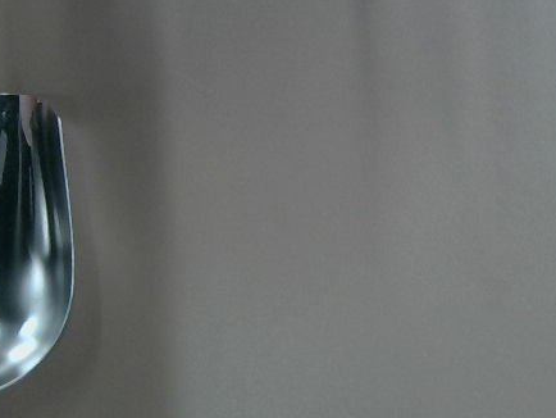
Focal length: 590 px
**Question:** Find the depth of the point at [349, 326].
(A) 71 centimetres
(B) 32 centimetres
**Answer:** (B) 32 centimetres

**Question:** Find the depth of the point at [106, 73].
(A) 31 centimetres
(B) 16 centimetres
**Answer:** (A) 31 centimetres

**Question:** Find the depth of the point at [302, 77].
(A) 31 centimetres
(B) 18 centimetres
(C) 10 centimetres
(D) 6 centimetres
**Answer:** (A) 31 centimetres

**Question:** Find the depth of the point at [410, 385].
(A) 100 centimetres
(B) 19 centimetres
(C) 57 centimetres
(D) 33 centimetres
**Answer:** (D) 33 centimetres

**Question:** Find the depth of the point at [49, 27].
(A) 31 centimetres
(B) 15 centimetres
(C) 8 centimetres
**Answer:** (A) 31 centimetres

**Question:** Find the depth of the point at [12, 107].
(A) 30 centimetres
(B) 88 centimetres
(C) 51 centimetres
(D) 17 centimetres
**Answer:** (A) 30 centimetres

**Question:** Checking: how far is the point at [260, 355] from my camera right now?
(A) 17 centimetres
(B) 9 centimetres
(C) 5 centimetres
(D) 32 centimetres
**Answer:** (D) 32 centimetres

**Question:** I'd like to know the distance between the point at [49, 27] and the point at [349, 326].
(A) 47 centimetres
(B) 32 centimetres
(C) 22 centimetres
**Answer:** (C) 22 centimetres

